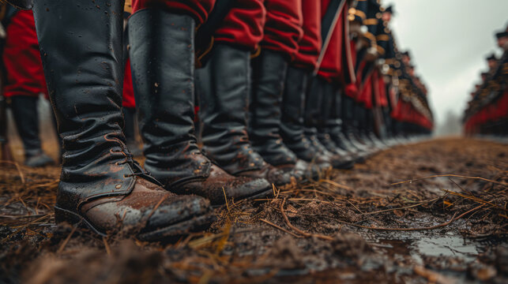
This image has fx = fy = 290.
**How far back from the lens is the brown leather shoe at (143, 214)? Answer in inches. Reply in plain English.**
Looking through the camera, the brown leather shoe at (143, 214) is about 17.4 in away.

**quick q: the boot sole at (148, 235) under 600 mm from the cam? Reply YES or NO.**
YES

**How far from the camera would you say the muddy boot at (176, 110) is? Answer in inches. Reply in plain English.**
The range from the camera to the muddy boot at (176, 110) is 25.0 in.

